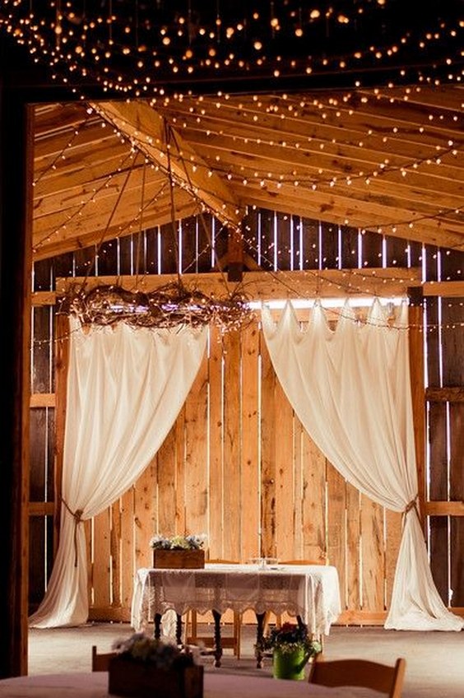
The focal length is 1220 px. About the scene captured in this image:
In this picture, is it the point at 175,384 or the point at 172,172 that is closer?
the point at 172,172

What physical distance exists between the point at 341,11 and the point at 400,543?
669cm

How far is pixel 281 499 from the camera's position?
12.0 m

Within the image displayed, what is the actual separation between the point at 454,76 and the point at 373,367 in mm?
5810

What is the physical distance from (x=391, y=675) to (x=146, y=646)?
3.30 ft

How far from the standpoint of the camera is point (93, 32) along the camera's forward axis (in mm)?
6543

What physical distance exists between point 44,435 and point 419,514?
3.93 m

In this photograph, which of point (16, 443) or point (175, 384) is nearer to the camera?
point (16, 443)

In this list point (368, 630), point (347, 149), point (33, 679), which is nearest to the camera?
point (33, 679)

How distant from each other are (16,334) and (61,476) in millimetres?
5984

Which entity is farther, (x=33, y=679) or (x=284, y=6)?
(x=284, y=6)

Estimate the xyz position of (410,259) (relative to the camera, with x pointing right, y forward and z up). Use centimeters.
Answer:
(176, 1199, 88)

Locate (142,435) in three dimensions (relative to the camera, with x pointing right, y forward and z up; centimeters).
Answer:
(-88, 1209, -86)

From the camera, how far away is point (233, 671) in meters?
8.99

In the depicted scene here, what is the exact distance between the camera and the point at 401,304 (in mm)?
11836

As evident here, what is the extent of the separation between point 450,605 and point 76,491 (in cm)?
383

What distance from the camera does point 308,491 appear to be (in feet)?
39.2

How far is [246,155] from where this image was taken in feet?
34.4

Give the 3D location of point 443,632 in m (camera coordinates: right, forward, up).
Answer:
(1.91, 11.07, -2.57)

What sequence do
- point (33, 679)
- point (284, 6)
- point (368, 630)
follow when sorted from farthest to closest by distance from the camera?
point (368, 630), point (284, 6), point (33, 679)

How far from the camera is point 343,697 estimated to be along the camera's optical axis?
424cm

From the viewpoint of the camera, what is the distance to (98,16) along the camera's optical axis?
249 inches

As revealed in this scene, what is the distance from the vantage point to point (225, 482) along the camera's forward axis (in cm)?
1212
